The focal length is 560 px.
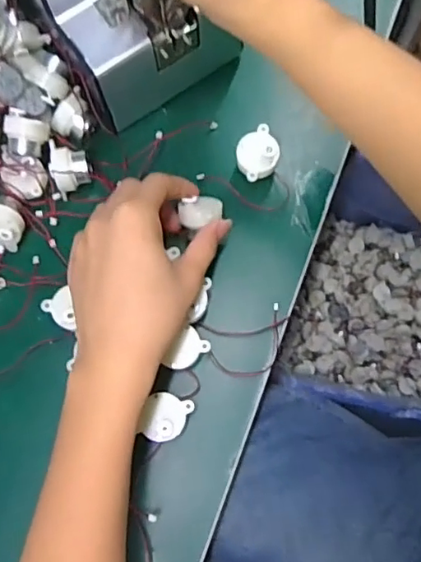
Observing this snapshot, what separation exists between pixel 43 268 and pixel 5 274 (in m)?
0.030

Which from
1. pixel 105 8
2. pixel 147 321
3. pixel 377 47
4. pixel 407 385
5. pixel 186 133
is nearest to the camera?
pixel 377 47

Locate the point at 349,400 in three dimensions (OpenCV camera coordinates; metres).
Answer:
(0.200, 0.172, 0.802)

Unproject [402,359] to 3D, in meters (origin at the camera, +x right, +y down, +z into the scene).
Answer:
(0.361, 0.148, 1.045)

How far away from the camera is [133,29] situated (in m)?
0.384

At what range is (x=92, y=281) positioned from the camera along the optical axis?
0.343 m

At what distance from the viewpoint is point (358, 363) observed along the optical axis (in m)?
1.047

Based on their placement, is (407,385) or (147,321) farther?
(407,385)

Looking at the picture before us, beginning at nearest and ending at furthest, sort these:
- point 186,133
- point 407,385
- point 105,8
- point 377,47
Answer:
point 377,47
point 105,8
point 186,133
point 407,385

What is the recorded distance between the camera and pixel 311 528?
454mm

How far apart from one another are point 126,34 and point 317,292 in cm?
77.5

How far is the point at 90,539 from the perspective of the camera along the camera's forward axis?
30.6cm

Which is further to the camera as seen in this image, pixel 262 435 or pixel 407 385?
pixel 407 385

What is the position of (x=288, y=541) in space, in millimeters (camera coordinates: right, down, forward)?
(64, 216, 457)

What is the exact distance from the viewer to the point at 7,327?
420 mm

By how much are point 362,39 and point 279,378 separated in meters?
0.606

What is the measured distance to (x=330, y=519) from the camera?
455mm

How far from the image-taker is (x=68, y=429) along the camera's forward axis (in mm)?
321

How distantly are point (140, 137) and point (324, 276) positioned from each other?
0.714 meters

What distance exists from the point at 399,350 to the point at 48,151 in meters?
0.819

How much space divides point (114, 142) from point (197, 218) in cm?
10.2

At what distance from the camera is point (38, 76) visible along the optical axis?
415 millimetres

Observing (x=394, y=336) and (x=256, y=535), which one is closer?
(x=256, y=535)
